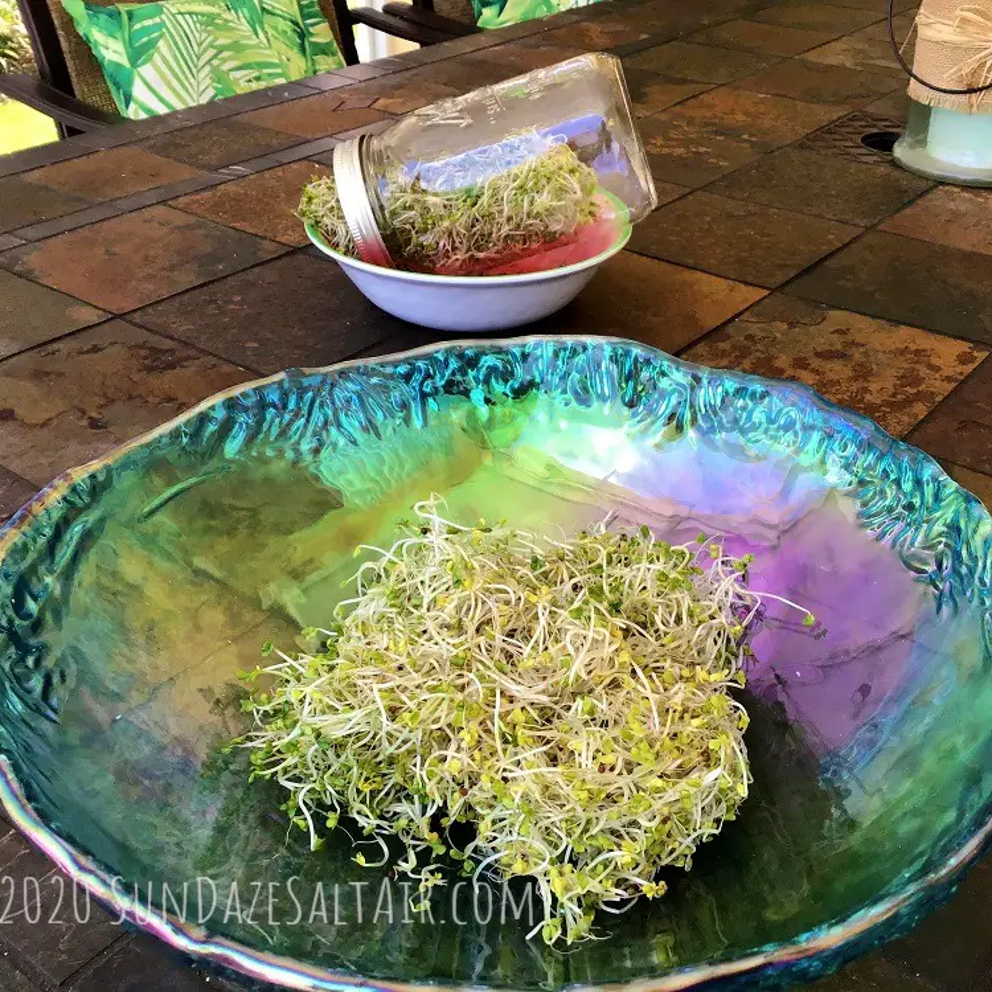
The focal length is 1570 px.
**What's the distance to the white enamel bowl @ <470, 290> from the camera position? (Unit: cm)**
Close to 84.2 centimeters.

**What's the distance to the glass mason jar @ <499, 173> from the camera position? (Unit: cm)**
Close to 88.5 centimeters.

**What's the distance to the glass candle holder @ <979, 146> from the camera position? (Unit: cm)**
Close to 114.8 centimeters.

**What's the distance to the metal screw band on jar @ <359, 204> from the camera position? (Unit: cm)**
Close to 84.8 centimeters.

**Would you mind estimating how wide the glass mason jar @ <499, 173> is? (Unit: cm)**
Just about 9.9 centimeters.

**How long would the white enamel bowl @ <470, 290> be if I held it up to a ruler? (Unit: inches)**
I'd say 6.7 inches.

